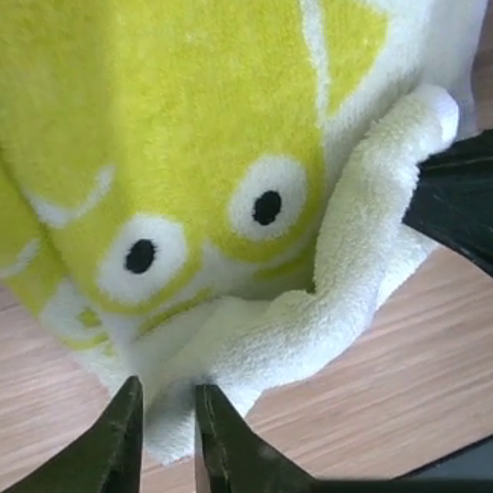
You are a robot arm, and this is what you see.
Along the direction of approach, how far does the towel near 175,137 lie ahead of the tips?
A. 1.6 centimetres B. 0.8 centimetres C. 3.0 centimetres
C
